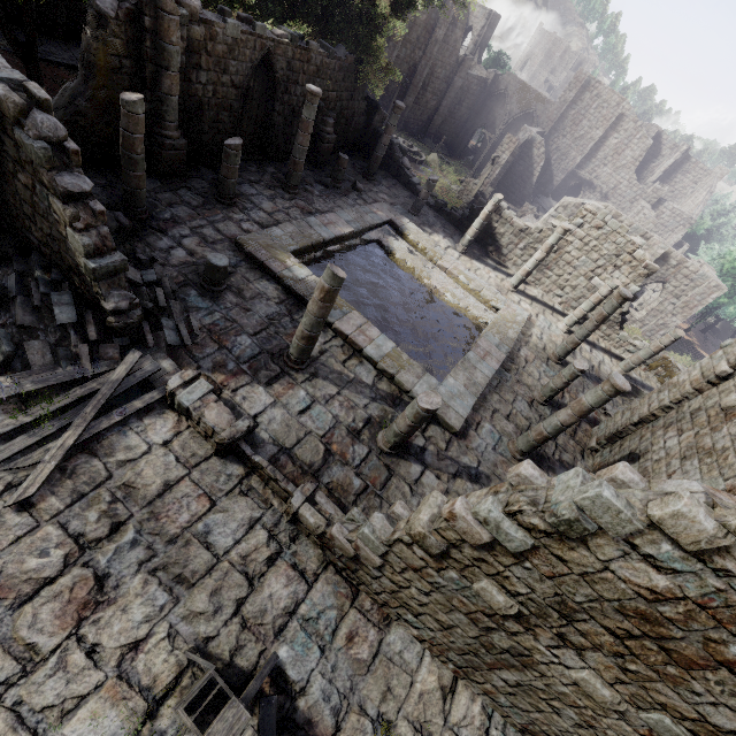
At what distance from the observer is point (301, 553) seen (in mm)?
7461

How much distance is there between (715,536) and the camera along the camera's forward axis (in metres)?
3.26

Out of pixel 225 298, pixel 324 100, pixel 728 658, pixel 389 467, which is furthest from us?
pixel 324 100

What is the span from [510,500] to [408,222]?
17199 mm

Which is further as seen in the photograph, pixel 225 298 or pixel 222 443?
pixel 225 298

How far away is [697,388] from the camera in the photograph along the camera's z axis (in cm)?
1110

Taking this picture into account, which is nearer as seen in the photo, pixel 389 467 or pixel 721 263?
pixel 389 467

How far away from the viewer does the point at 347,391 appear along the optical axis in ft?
34.7

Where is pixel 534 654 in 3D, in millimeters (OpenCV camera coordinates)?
(2531, 4371, 5605)

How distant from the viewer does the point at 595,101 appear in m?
39.8

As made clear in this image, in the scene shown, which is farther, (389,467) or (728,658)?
(389,467)

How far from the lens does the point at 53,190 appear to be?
665 centimetres

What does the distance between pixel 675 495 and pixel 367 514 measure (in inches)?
248

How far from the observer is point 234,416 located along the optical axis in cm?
788

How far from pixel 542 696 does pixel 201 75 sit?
1868 cm

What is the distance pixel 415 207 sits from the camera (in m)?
20.5

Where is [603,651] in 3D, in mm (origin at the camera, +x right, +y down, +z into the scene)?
(3021, 3641, 4727)

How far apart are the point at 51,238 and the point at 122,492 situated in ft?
17.8

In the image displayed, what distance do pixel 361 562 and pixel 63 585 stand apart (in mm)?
4778

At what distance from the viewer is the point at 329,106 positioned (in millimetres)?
18406

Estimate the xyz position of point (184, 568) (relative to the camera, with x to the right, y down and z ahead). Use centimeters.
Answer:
(-323, 354, 649)

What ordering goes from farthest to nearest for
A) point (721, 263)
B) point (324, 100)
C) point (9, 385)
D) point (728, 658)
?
point (721, 263) → point (324, 100) → point (9, 385) → point (728, 658)

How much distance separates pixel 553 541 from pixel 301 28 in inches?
844
